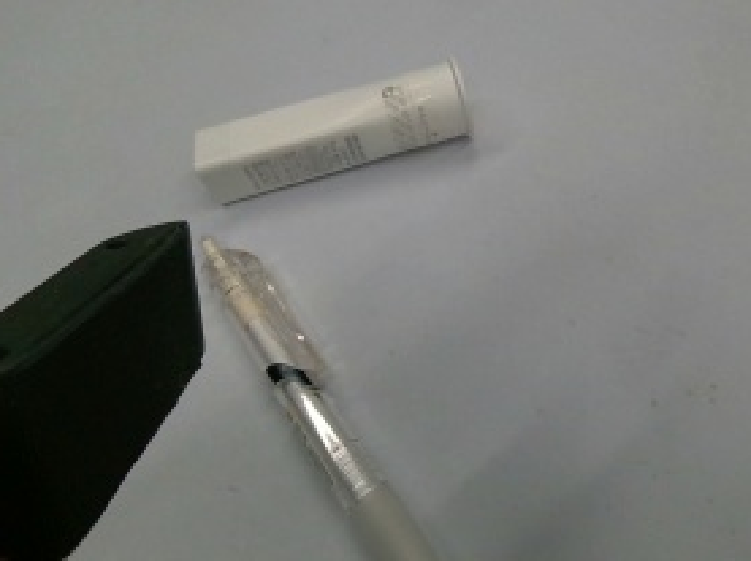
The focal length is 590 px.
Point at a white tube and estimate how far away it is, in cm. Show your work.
Position in the image: (337, 134)
Edge pixels: (196, 172), (462, 97)
Apparent size = sqrt((462 - 196)^2 + (172 - 97)^2) = 276 px
True size ≈ 8.7 cm
Depth = focal length * true size / apparent size = 590 * 8.7 / 276 = 18.6 cm
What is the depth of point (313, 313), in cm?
17.3
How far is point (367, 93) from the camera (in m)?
0.187
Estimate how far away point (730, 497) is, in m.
0.133
